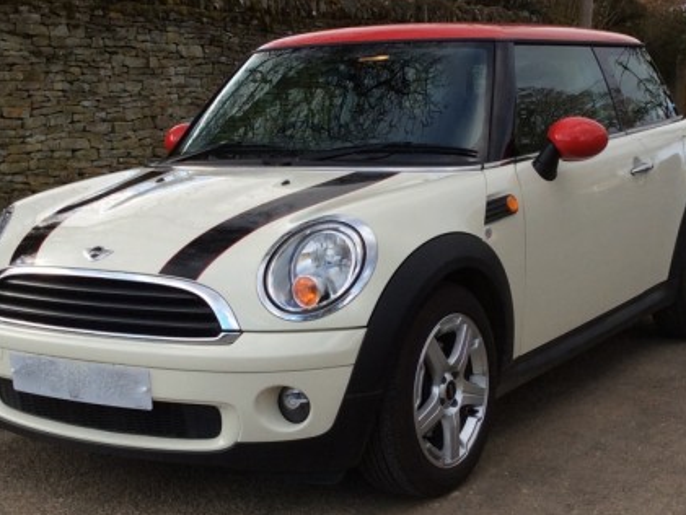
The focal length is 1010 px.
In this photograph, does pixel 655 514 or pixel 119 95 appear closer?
pixel 655 514

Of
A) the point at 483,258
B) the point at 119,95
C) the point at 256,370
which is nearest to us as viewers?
the point at 256,370

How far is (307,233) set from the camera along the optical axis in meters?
3.21

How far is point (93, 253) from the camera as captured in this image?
329cm

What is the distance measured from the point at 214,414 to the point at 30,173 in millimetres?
8328

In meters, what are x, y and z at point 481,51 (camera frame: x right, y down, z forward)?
(0.57, -0.85, 4.17)

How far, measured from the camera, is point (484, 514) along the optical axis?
11.0 feet

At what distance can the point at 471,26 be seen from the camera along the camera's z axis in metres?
4.29

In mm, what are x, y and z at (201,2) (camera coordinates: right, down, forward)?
(-1731, -3115, 12389)

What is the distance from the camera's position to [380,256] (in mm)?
3184

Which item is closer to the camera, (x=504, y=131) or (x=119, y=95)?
(x=504, y=131)

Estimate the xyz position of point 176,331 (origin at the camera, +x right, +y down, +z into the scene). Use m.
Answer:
(-0.50, 0.23, 3.08)

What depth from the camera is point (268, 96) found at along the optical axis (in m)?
4.51

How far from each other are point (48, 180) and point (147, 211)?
7.85m

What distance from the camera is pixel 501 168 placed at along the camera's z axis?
3850 millimetres

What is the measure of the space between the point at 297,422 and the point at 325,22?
38.0 feet

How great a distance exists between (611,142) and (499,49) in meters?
0.82

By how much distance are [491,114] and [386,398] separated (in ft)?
4.43

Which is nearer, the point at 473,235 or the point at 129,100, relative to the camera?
the point at 473,235

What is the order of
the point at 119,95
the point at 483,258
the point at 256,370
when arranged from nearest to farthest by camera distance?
the point at 256,370, the point at 483,258, the point at 119,95

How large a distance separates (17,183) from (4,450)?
7.11 meters

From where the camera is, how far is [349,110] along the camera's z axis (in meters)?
4.19

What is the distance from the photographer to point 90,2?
11.0 meters
